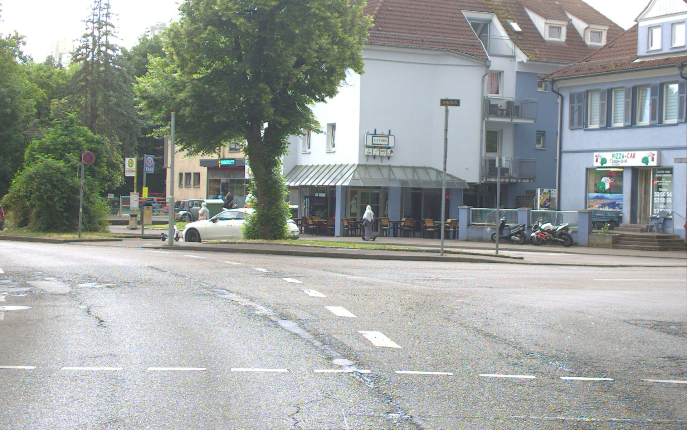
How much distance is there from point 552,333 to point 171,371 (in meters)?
5.77

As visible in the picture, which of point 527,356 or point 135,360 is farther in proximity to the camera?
point 527,356

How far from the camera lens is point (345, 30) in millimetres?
33773

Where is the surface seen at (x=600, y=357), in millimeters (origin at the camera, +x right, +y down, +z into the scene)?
(2605, 1462, 12313)

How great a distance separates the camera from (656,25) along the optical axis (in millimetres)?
50324

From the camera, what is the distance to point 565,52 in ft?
200

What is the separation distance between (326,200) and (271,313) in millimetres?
47192

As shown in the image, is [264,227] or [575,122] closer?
[264,227]

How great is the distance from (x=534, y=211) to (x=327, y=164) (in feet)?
44.4

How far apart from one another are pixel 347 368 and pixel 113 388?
227cm

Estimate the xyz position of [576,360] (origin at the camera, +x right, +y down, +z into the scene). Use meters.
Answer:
(2.27, 1.44, 11.87)

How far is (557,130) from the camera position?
61.3 meters

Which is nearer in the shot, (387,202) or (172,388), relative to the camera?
(172,388)

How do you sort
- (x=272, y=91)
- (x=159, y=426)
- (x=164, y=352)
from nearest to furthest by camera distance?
(x=159, y=426) < (x=164, y=352) < (x=272, y=91)

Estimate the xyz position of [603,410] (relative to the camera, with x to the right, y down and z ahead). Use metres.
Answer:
(1.94, 1.46, 9.05)

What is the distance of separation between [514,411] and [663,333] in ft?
23.1

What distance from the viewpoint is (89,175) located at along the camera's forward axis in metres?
44.0

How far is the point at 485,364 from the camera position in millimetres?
11417

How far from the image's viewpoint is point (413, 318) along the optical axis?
15643 millimetres

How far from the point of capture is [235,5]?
108 feet

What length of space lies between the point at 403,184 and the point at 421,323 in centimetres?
4243

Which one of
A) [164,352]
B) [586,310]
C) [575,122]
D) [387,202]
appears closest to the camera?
[164,352]

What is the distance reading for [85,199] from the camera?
43.7m
